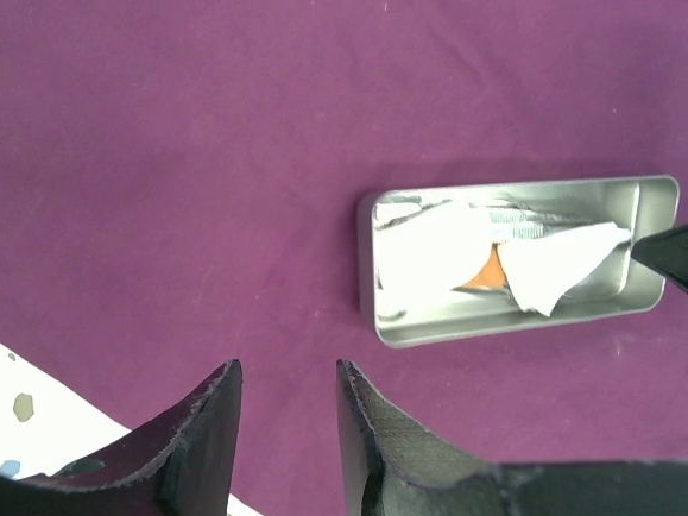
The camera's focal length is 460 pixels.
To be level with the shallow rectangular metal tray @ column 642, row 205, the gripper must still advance 16 cm.
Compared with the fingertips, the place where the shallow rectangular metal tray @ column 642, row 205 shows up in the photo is higher.
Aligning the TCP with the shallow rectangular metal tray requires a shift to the right.
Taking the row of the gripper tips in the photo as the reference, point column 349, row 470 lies below it.
